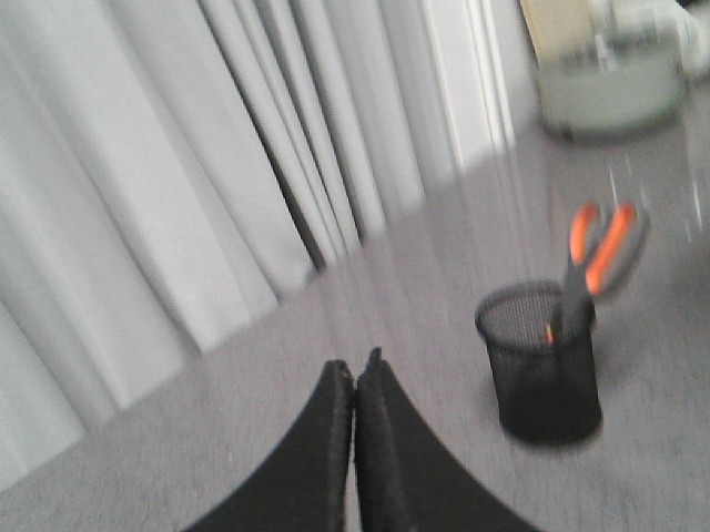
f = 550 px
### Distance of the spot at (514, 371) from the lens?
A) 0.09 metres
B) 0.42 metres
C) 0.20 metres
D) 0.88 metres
B

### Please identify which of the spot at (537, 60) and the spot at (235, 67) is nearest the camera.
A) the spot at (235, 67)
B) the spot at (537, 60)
A

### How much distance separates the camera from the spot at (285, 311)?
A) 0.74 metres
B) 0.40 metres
A

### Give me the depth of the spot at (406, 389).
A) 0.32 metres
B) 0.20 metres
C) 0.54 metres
C

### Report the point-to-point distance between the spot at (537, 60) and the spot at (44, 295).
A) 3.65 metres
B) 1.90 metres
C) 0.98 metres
C

